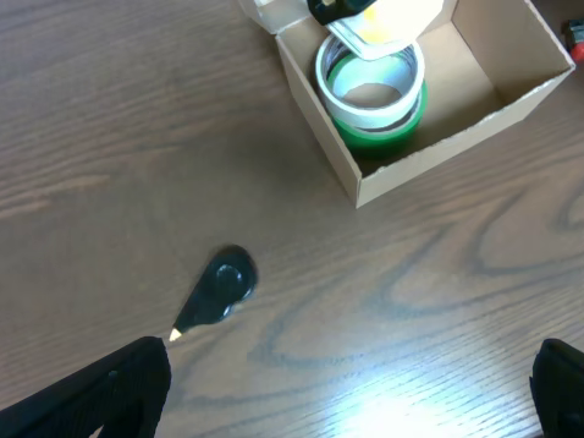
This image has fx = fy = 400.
Distance from the jaw tips to the tape roll near [395, 71] along the approach axis? Answer: 31.5 cm.
The gripper tips — how far from the box near [500, 63]? Answer: 36.6 cm.
Where does the tape roll near [395, 71] sit laterally compared with the fingertips? Answer: 4.4 cm to the right.
